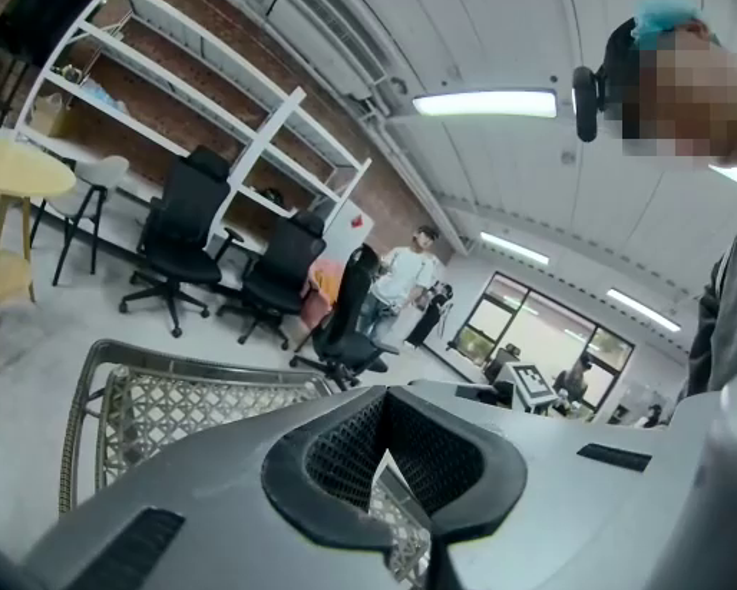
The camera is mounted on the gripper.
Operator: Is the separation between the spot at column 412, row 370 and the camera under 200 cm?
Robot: No.
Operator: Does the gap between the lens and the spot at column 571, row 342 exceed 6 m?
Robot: No.
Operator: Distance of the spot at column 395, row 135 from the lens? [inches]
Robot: 99.4
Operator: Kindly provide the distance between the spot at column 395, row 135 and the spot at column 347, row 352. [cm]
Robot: 285.4
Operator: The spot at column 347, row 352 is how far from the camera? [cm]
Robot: 137.1
